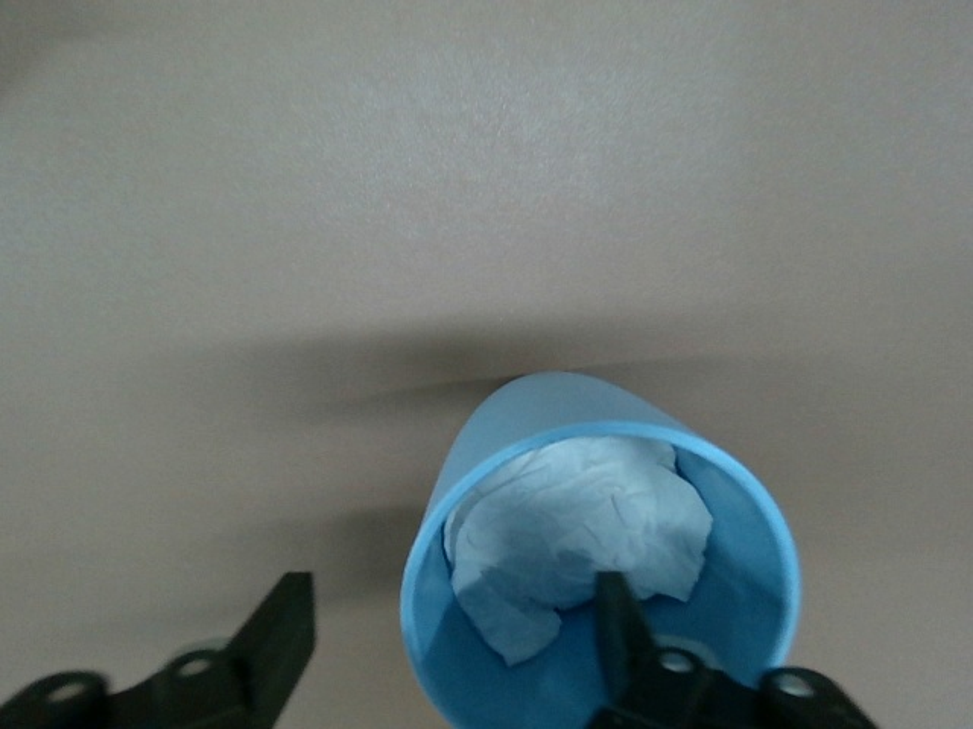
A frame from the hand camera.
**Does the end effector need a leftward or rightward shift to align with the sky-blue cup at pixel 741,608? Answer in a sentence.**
Horizontally, the sky-blue cup at pixel 741,608 is offset from the gripper to the right.

